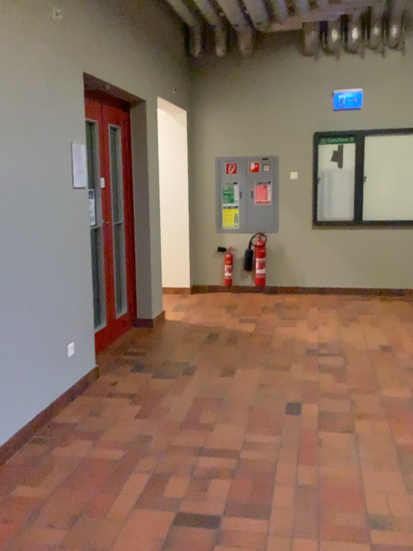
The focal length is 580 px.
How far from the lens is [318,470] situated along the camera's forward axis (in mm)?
2898

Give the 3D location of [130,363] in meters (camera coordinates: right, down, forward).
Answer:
(-0.61, 0.71, 4.65)

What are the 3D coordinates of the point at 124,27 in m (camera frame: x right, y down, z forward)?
(-0.68, -2.06, 4.72)

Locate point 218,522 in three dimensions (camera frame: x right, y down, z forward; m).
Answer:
(0.05, 1.04, 2.48)

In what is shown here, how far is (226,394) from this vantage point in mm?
3954

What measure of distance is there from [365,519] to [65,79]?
3.02 m

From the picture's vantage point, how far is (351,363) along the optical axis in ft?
14.8

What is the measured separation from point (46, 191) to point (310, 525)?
230cm

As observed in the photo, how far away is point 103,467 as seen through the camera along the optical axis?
294 centimetres

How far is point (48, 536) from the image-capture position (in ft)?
7.85

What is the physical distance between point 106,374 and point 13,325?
1380 mm

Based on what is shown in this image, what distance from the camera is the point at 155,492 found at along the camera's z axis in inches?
107

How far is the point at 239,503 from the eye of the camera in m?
2.62

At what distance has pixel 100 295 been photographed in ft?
15.1

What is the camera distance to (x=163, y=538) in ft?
7.78
